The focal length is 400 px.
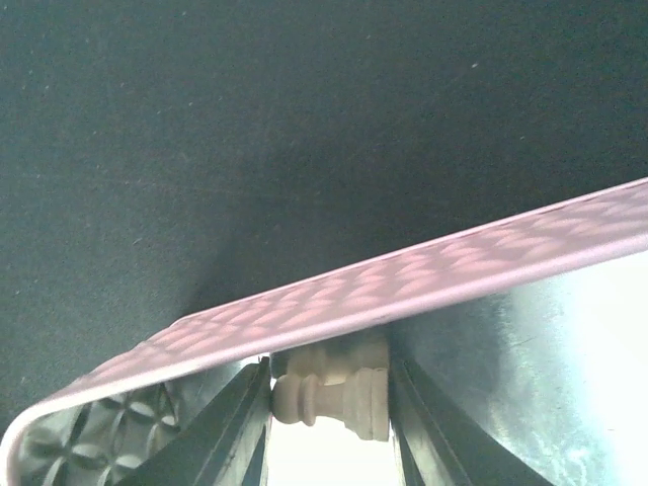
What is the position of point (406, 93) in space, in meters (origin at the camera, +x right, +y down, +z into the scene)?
(0.020, -0.035, 0.093)

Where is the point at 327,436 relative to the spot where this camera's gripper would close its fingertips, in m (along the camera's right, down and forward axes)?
(-0.001, 0.017, 0.007)

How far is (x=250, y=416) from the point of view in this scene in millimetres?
72

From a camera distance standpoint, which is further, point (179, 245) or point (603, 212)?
point (179, 245)

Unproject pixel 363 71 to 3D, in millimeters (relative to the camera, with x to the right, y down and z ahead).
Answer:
(11, -41, 94)

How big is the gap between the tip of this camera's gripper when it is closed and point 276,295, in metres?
0.03

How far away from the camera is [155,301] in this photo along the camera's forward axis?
0.11 metres

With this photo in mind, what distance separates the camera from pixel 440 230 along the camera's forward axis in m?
0.10

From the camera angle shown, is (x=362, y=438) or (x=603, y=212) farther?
(x=362, y=438)

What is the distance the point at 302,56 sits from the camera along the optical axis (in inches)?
3.79

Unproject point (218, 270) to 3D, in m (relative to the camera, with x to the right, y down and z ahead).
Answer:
(-0.027, 0.007, 0.107)

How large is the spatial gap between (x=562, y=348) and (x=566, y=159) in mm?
43

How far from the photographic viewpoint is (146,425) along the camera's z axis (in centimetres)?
9.9

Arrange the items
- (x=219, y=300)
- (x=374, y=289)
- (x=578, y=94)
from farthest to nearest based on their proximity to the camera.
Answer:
(x=219, y=300) > (x=578, y=94) > (x=374, y=289)

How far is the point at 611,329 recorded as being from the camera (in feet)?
0.28

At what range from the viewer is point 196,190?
0.346 feet

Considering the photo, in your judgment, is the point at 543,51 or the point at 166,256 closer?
the point at 543,51

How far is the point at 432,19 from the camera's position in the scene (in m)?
0.09

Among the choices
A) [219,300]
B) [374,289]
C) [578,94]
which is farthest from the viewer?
[219,300]

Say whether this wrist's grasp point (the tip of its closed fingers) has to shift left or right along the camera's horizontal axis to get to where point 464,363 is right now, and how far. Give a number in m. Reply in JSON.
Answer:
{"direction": "right", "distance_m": 0.031}

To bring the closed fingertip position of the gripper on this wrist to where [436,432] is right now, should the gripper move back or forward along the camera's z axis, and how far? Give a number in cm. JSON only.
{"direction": "back", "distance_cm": 3.5}

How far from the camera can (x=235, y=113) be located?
0.332 ft

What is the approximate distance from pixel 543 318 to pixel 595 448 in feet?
0.11

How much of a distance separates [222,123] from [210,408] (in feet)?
0.23

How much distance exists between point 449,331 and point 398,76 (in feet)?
0.20

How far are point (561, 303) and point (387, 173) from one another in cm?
4.9
